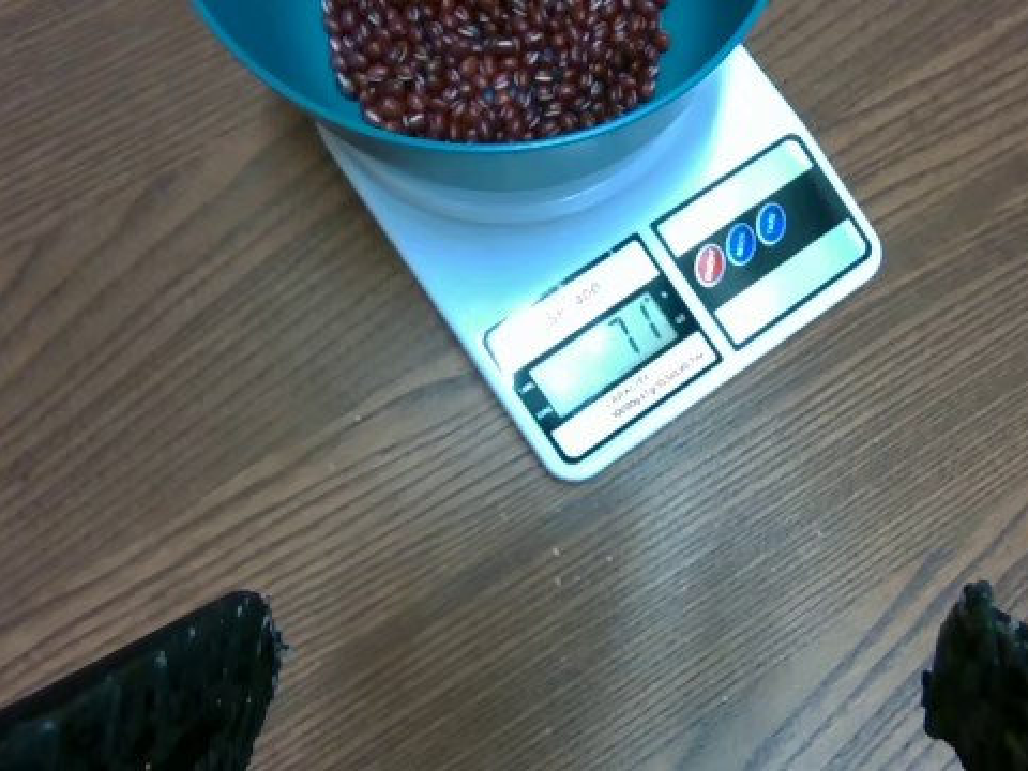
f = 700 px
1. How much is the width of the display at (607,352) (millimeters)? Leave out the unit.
20
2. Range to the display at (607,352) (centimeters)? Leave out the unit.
24.7
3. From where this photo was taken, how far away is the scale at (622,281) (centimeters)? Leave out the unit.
24.9
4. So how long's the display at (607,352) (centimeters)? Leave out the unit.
5.1
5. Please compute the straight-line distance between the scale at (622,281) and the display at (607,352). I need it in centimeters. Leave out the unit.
2.6
